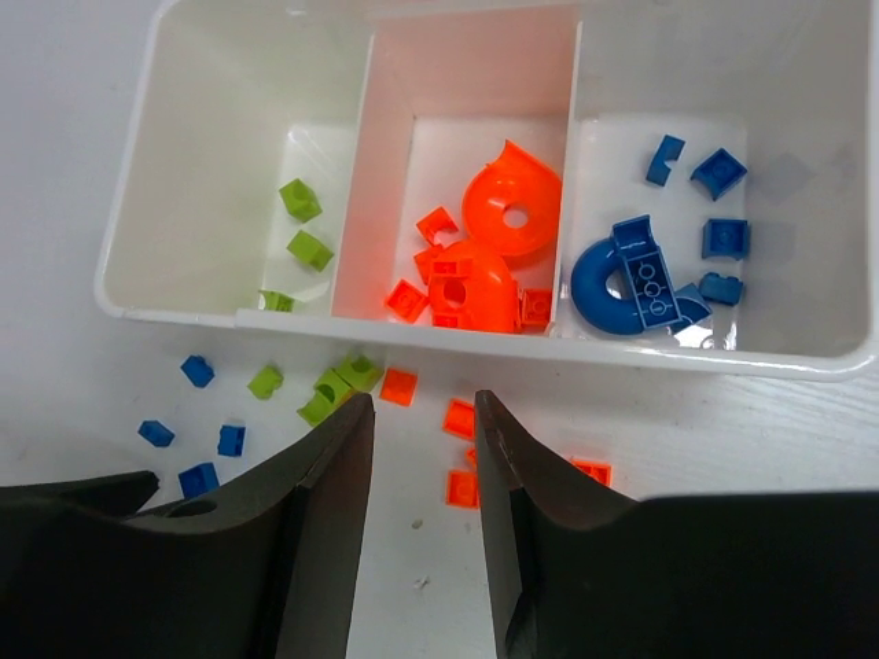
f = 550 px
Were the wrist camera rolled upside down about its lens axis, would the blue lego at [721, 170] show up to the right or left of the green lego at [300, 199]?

left

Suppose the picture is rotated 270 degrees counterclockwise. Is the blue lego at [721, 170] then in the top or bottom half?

bottom

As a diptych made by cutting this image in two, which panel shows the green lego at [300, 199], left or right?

left

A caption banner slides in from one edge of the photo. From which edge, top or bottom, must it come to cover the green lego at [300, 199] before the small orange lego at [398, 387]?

top

